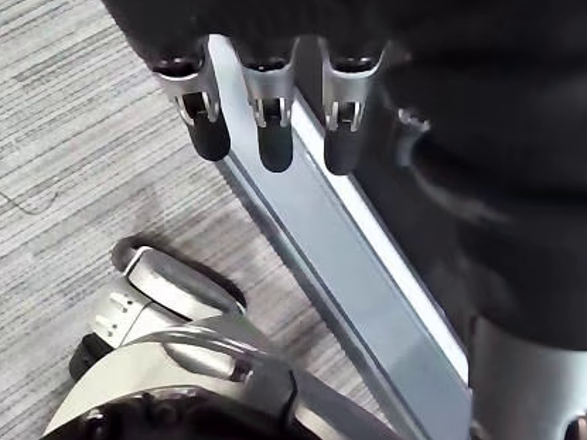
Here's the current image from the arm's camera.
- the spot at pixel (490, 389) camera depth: 80 millimeters
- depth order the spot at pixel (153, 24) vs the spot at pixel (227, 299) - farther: The spot at pixel (227, 299)
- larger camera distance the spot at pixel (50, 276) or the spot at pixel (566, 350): The spot at pixel (50, 276)
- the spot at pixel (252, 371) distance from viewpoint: 134 millimeters
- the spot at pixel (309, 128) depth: 507 millimeters
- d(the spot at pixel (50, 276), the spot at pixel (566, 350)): 616 millimeters
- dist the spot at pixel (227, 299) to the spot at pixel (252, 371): 456 millimeters
